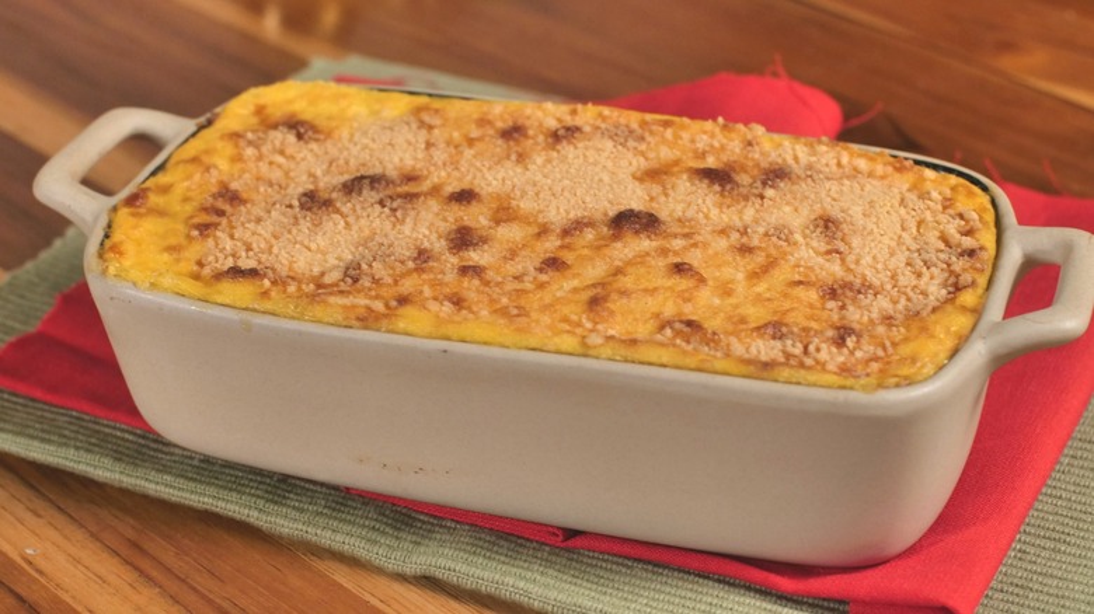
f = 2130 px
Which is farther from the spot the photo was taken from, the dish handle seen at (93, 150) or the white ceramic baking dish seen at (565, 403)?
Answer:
the dish handle
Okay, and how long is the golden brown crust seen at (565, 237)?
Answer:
24.0 cm
